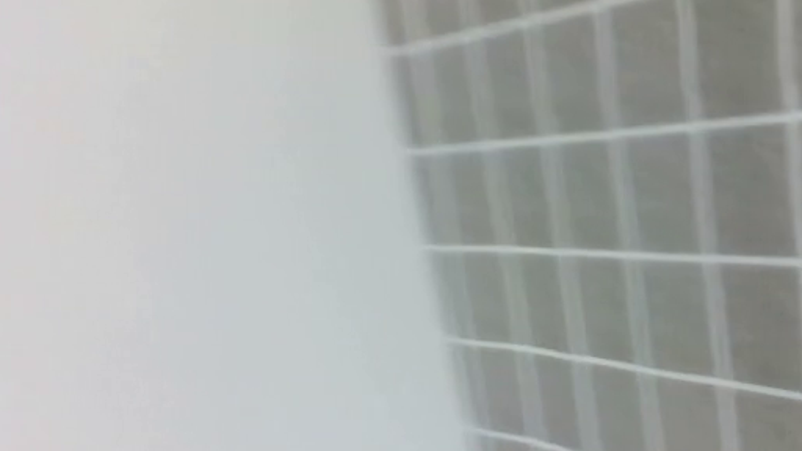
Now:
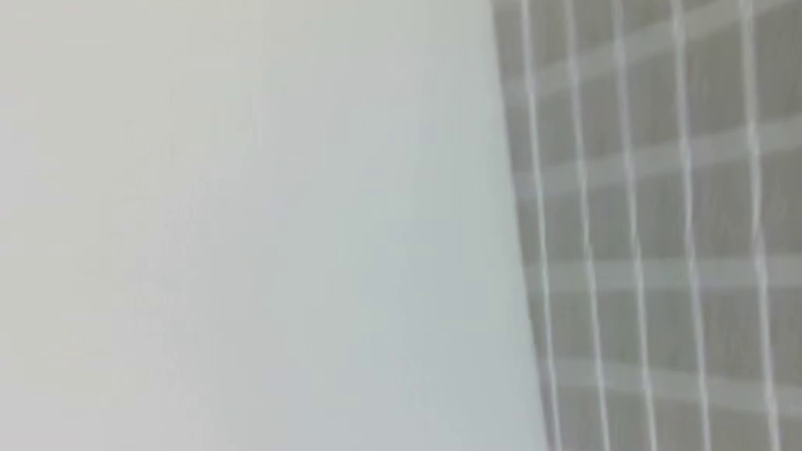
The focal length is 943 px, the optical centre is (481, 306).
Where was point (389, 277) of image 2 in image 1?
[357, 130]
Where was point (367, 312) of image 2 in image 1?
[336, 169]
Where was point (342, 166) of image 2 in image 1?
[301, 2]
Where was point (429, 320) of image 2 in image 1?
[402, 177]
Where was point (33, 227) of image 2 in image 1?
out of view
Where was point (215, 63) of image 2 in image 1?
out of view
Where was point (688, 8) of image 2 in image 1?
out of view
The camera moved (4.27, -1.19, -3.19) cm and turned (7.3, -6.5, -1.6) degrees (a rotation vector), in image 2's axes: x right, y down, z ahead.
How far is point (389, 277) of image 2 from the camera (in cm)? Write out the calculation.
Match in image 1: (357, 130)
Lens distortion: small
Without the rotation = (357, 130) rotated by (-7.3, 6.5, 1.6) degrees = (469, 251)
Disparity in x = 469 - 389 = 80 px
Pixels from centre = 469 - 481 = -12 px
Depth = (focal length * move right - pixels from centre * move ahead) / disparity = (943 * 4.27 - (-12) * (-3.19)) / 80 = (4026.61 - 38.28) / 80 = 3988.33 / 80 = 49.9 cm
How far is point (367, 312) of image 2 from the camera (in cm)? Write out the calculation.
Match in image 1: (336, 169)
Lens distortion: small
Without the rotation = (336, 169) rotated by (-7.3, 6.5, 1.6) degrees = (447, 289)
Disparity in x = 447 - 367 = 80 px
Pixels from centre = 447 - 481 = -34 px
Depth = (focal length * move right - pixels from centre * move ahead) / disparity = (943 * 4.27 - (-34) * (-3.19)) / 80 = (4026.61 - 108.46) / 80 = 3918.15 / 80 = 49.0 cm
